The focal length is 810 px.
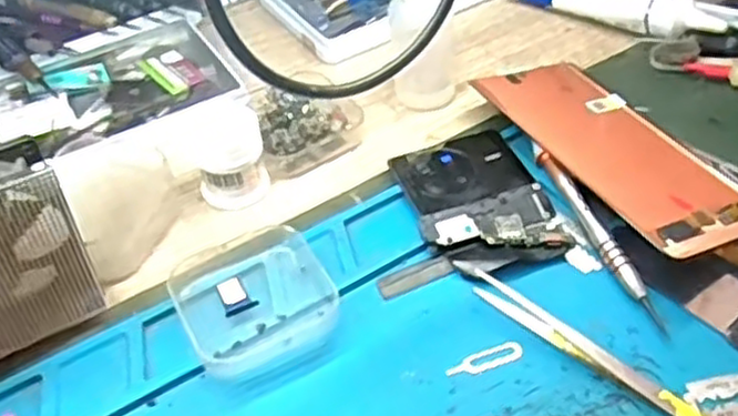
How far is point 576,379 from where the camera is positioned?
0.325 metres

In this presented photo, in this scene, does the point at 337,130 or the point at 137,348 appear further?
the point at 337,130

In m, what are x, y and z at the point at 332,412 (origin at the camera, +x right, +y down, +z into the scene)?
(-0.014, 0.081, 0.322)

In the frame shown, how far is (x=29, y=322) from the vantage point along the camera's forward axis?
34.1 centimetres

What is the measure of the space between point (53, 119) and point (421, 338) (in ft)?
0.830

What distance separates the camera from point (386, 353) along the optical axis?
13.40 inches

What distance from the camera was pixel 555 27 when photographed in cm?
50.9

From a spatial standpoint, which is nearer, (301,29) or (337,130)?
(337,130)

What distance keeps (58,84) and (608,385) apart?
1.151 feet

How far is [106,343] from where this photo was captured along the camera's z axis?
347 millimetres

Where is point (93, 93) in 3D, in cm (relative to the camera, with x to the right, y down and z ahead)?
(-15.9, -6.6, 47.6)

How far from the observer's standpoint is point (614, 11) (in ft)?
1.619

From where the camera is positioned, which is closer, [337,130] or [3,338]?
[3,338]

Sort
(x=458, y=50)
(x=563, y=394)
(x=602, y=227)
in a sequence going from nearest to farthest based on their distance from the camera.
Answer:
(x=563, y=394)
(x=602, y=227)
(x=458, y=50)

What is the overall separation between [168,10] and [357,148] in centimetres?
16.3

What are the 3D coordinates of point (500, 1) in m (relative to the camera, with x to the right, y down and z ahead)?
(0.087, -0.136, 0.530)

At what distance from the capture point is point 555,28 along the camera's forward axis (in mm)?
508

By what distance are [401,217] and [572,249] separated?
3.24 inches

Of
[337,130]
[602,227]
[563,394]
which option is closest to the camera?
[563,394]

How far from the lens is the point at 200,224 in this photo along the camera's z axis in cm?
40.1

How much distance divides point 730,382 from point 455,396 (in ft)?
0.365

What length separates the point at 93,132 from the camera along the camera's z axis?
44.8 cm

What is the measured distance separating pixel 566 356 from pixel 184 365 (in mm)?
159
